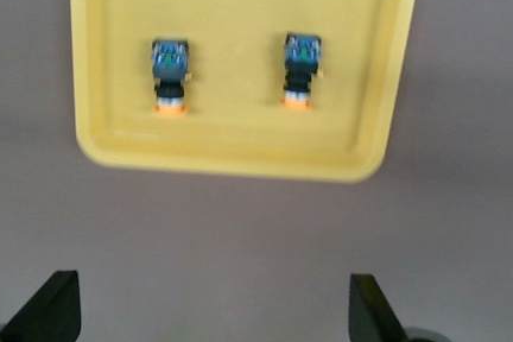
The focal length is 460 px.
### The tray located at (111, 10) right of the gripper? Return a boolean. If it isn't there, say "NOT_FOUND".
false

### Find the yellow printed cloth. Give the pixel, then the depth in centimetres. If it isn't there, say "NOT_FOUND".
NOT_FOUND

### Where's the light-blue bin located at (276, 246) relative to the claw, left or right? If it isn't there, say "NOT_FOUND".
NOT_FOUND

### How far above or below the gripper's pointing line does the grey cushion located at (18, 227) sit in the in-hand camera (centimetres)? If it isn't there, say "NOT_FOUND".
NOT_FOUND

